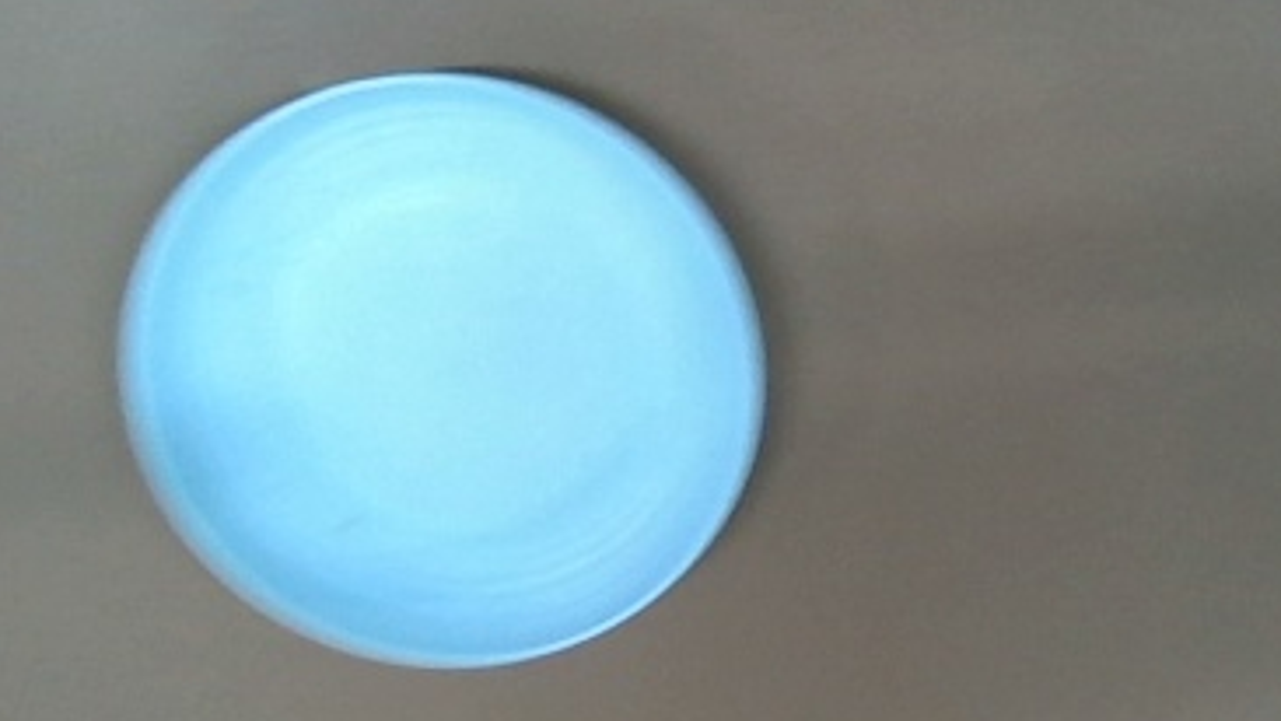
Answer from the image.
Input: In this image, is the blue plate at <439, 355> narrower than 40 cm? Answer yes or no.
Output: Yes.
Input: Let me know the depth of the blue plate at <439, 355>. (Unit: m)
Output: 0.453
